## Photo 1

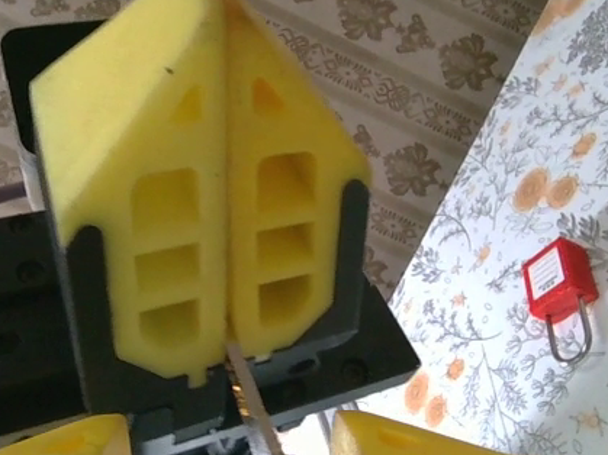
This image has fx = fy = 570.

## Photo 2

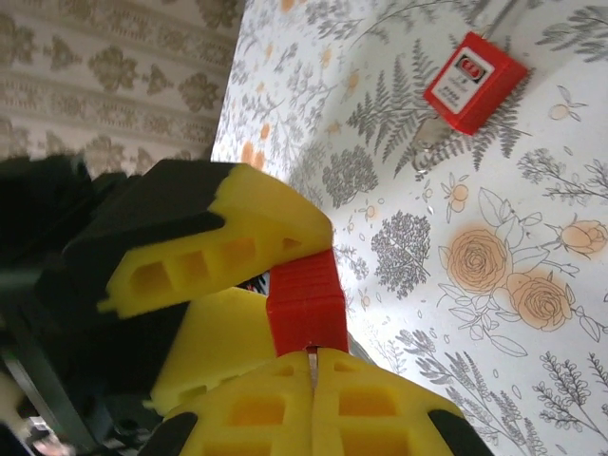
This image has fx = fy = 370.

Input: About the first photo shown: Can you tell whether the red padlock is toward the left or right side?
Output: Right
